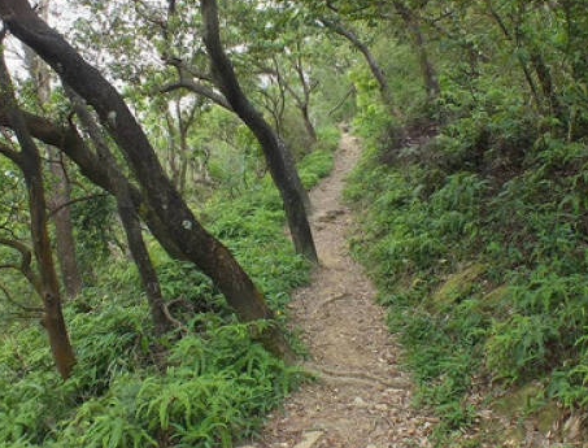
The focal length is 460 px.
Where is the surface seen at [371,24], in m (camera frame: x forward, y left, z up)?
(5.33, -0.94, 2.44)

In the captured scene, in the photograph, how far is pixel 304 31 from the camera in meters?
11.3

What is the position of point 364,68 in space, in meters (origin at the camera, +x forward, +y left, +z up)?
(16.81, -2.64, 5.94)

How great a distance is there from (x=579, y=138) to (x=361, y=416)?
16.2 feet

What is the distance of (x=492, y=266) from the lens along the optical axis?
597cm

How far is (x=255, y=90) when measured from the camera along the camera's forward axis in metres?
17.8

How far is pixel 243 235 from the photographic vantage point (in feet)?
34.9

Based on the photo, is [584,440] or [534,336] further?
[534,336]

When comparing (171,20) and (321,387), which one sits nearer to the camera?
(321,387)

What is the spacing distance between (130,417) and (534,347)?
376 centimetres

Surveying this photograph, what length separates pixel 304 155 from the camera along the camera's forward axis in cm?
2124

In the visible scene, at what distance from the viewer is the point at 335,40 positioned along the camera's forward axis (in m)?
16.1

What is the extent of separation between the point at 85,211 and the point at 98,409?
4.23 meters

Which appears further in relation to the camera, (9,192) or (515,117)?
(515,117)

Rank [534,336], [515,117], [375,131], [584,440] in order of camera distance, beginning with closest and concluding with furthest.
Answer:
[584,440] → [534,336] → [515,117] → [375,131]

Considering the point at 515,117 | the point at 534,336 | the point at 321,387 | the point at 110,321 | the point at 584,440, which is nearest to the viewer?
the point at 584,440

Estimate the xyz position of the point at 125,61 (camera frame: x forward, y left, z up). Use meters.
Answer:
(7.44, 2.88, 2.77)

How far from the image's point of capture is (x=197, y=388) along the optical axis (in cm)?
449

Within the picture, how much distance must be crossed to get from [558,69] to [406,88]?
341 inches

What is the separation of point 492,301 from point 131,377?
415 cm

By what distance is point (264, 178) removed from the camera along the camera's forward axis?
16643mm

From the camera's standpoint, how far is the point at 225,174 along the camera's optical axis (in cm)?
1837

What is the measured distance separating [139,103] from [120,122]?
3.06 metres
